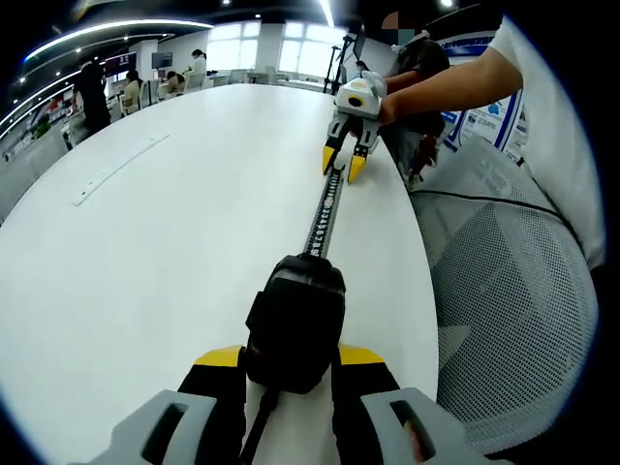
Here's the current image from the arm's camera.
- the surface at (330,271) depth estimate (cm): 10.1
- the surface at (172,125)-the surface at (440,270) closer to camera: surface at (440,270)
- distance between the surface at (391,332) and the surface at (297,211) (cm): 18.5
- which nearer the surface at (391,332) or the surface at (297,211): surface at (391,332)
- more distant: the surface at (155,98) or the surface at (444,194): surface at (155,98)
